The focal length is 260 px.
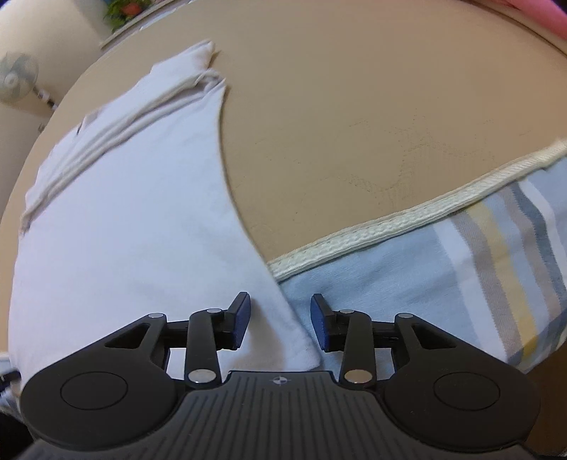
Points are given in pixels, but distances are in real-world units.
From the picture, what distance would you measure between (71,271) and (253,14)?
584mm

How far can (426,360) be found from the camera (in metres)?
0.059

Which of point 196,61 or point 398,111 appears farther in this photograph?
point 196,61

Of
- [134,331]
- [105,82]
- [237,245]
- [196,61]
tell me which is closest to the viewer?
[134,331]

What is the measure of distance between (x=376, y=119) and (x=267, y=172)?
3.99 inches

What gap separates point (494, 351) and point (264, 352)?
133mm

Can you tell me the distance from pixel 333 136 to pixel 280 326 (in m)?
0.148

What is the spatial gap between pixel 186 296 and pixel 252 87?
226mm

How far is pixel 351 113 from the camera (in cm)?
20.5

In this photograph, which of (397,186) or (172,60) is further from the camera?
(172,60)

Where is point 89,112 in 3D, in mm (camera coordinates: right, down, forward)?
(-453, -288, 437)

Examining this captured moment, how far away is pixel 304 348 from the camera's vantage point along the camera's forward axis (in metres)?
0.125

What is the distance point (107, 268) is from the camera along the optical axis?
0.199m

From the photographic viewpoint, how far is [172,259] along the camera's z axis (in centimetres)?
18.5

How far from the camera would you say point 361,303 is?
14.1cm

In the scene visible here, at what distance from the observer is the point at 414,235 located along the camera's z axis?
14.7 centimetres

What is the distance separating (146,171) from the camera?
236mm

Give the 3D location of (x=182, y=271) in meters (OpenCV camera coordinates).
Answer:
(-0.073, 0.025, 0.178)

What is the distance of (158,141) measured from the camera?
9.88 inches

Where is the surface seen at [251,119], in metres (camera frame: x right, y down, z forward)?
(-0.032, -0.111, 0.232)

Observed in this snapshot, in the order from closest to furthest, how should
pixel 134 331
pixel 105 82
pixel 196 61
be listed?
pixel 134 331 < pixel 196 61 < pixel 105 82

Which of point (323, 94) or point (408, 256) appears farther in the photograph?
point (323, 94)
